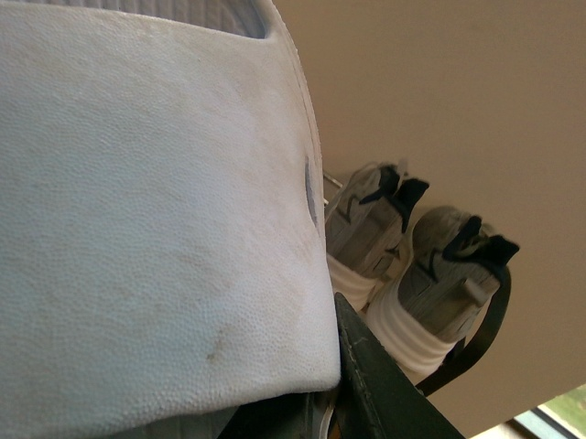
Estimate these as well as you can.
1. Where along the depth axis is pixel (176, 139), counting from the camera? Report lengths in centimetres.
Looks like 6.1 cm.
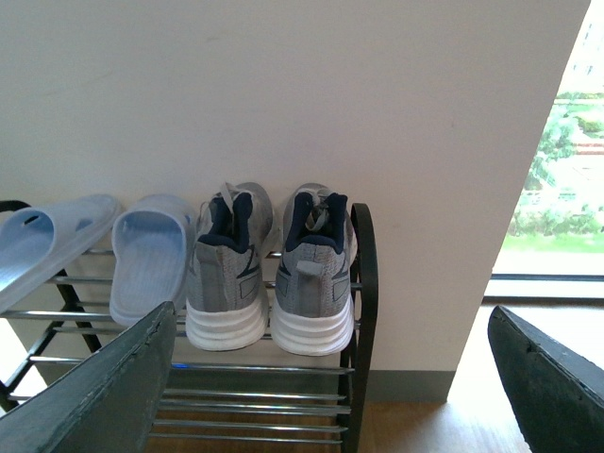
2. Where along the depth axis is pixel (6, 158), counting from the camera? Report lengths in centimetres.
Looks like 52.3 cm.
